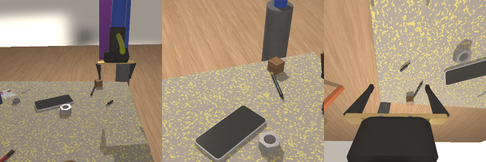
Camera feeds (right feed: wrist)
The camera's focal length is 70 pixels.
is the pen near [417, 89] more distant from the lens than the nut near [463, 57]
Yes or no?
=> Yes.
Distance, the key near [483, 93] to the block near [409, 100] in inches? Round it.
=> 14 inches.
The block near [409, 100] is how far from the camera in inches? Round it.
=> 13 inches.
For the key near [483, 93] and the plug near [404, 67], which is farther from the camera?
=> The key.
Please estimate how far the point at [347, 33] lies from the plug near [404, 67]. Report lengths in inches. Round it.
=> 39 inches.
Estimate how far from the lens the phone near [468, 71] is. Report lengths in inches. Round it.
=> 10 inches.
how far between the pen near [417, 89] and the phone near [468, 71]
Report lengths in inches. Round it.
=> 7 inches.
